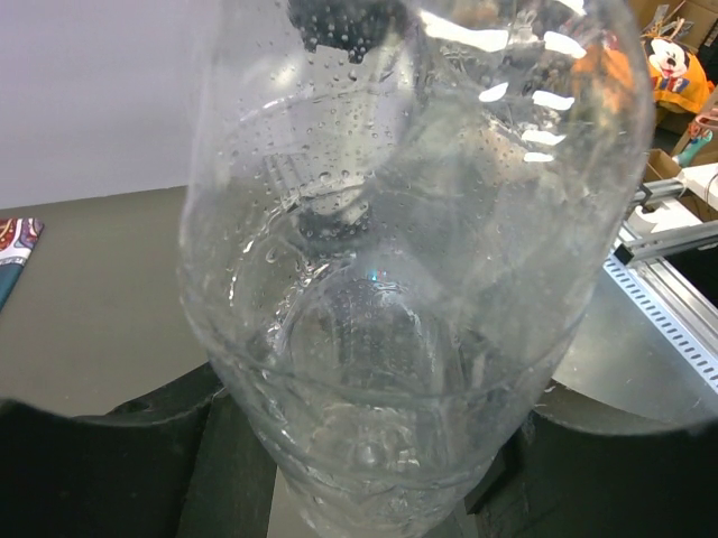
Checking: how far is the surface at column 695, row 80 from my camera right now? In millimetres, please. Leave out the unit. 2182
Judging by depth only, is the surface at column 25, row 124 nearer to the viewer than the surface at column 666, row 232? yes
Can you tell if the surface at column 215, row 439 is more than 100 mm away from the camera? no
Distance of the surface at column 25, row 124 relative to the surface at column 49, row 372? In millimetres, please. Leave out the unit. 367
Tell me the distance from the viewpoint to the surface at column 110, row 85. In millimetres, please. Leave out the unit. 620
